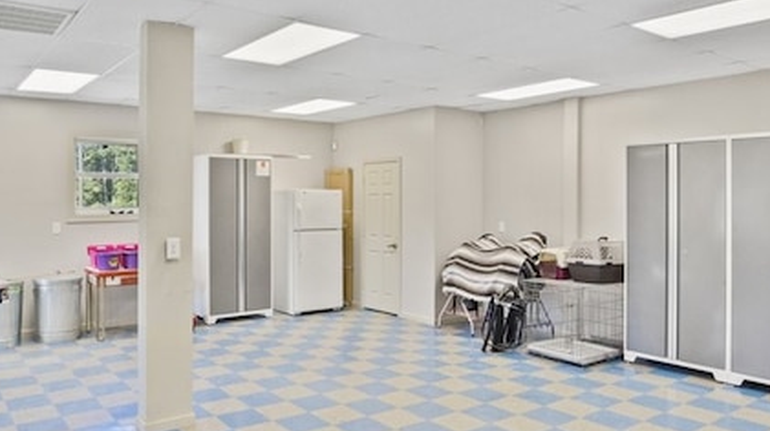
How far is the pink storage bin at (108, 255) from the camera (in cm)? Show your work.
Endpoints: (87, 255), (124, 255)
Real size: about 40.1 cm
Apparent size = 124 - 87 = 37 px
Focal length: about 650 px
Depth = focal length * real size / apparent size = 650 * 40.1 / 37 = 704.5 cm
